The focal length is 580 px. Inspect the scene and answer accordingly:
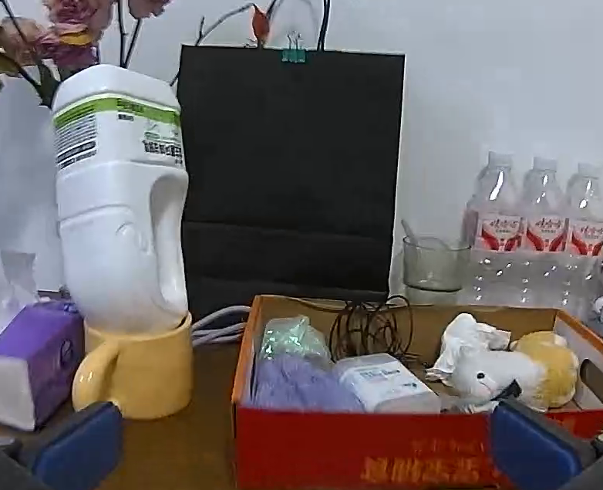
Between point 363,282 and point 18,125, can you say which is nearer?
point 363,282

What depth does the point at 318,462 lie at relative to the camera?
366mm

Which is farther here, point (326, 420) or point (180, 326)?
point (180, 326)

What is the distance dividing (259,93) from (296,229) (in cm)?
15.5

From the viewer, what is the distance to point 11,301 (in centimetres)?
44.9

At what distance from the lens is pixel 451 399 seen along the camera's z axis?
0.496 m

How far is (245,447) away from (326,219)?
0.319 metres

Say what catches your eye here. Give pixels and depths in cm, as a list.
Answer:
- white-and-yellow plush toy (512, 369): 49.0 cm
- yellow mug (142, 373): 44.8 cm
- red-orange cardboard box (365, 461): 36.6 cm
- white jug (122, 211): 42.4 cm
- purple tissue box (3, 365): 40.4 cm
- black paper bag (292, 172): 62.6 cm

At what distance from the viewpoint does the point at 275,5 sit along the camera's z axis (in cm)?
67.6

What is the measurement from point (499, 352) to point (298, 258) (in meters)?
0.244

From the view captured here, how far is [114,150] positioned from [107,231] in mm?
63

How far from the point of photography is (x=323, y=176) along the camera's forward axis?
2.044ft

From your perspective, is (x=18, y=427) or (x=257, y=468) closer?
(x=257, y=468)

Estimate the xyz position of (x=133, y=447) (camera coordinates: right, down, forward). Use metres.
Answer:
(-0.132, 0.157, 0.418)

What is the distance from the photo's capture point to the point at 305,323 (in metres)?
0.542

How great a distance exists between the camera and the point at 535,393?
1.581ft

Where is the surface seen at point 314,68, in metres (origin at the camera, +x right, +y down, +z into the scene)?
(0.013, -0.192, 0.607)

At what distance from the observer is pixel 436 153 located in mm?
722
